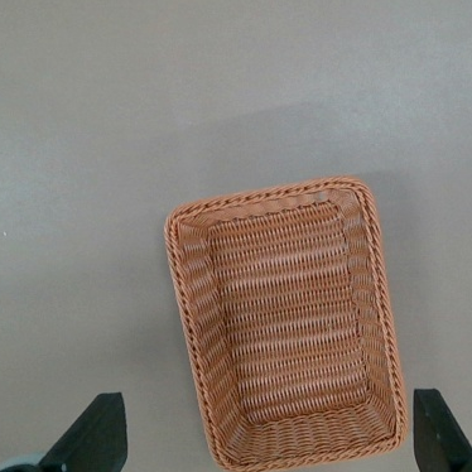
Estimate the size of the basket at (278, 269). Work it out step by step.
Actual size ≈ 34.0 cm
Opposite edges: (265, 189), (311, 463)
Apparent size = √((311 − 265)² + (463 − 189)²) = 278 px
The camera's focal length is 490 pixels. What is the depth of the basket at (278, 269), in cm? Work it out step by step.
Depth = focal length × actual size ÷ apparent size = 490 × 34.0 ÷ 278 = 59.9 cm
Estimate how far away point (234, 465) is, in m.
0.603
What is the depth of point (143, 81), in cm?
59.7
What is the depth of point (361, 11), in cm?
57.8
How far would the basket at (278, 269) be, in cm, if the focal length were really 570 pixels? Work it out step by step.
Depth = focal length × actual size ÷ apparent size = 570 × 34.0 ÷ 278 = 69.7 cm
